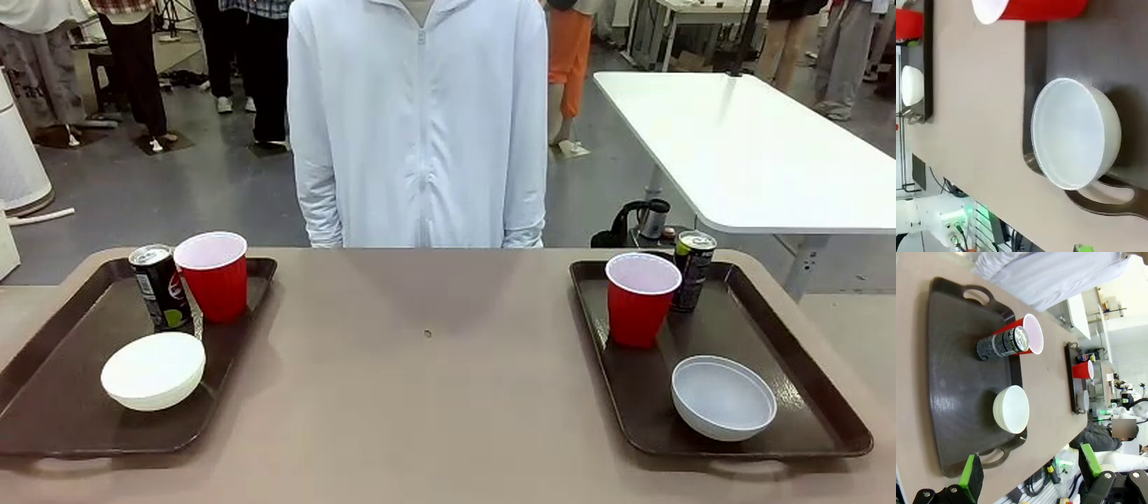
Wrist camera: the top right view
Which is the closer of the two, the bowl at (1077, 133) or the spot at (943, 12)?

bowl at (1077, 133)

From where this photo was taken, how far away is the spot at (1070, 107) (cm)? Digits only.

38.4

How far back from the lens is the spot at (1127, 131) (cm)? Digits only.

34.0

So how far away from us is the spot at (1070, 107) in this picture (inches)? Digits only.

15.1

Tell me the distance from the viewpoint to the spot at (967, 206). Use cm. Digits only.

105.5

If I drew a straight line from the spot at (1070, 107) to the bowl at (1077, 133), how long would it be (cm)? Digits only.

3.1

